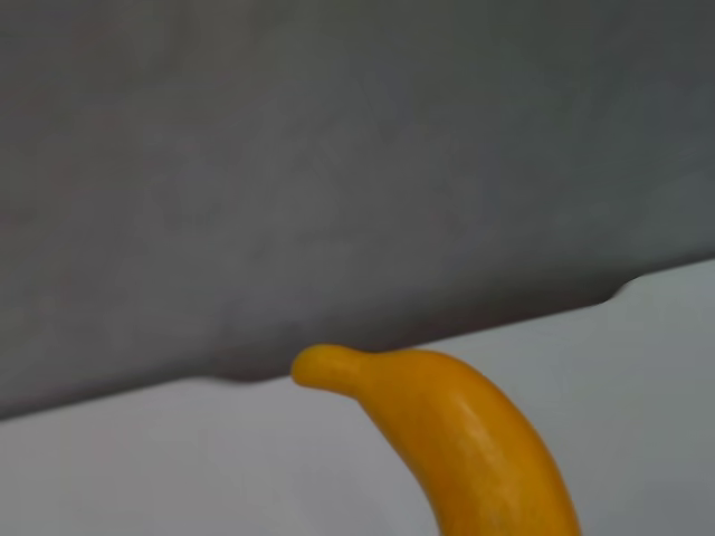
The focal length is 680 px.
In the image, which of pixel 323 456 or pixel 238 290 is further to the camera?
pixel 238 290

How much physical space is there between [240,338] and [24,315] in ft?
0.53

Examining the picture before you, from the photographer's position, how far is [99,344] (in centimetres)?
52.4

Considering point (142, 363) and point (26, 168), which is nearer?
point (26, 168)

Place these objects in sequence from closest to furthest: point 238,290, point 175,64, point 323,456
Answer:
1. point 175,64
2. point 323,456
3. point 238,290

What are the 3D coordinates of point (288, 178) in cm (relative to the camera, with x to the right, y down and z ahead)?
(-4.4, -6.7, 49.3)

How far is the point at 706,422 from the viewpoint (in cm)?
48.4

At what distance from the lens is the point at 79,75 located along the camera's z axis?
0.42 meters

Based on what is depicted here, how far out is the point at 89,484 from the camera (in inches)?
18.51

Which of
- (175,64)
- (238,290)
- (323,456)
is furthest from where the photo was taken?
(238,290)

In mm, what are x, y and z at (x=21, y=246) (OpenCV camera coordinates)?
(-222, -17, 464)

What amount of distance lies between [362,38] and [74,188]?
0.21 m

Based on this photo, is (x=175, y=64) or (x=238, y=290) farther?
(x=238, y=290)

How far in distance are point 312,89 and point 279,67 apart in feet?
0.09

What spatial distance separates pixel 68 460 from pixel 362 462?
0.686 feet

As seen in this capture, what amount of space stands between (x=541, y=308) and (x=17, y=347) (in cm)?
44.5

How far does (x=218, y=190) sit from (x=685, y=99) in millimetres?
377

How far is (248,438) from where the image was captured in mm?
496

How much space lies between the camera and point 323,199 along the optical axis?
0.51 m

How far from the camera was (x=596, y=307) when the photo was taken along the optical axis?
0.60 metres

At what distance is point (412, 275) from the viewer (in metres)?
0.57

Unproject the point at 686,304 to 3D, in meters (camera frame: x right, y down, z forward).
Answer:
(0.291, 0.029, 0.596)

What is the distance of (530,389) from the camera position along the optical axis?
1.709ft
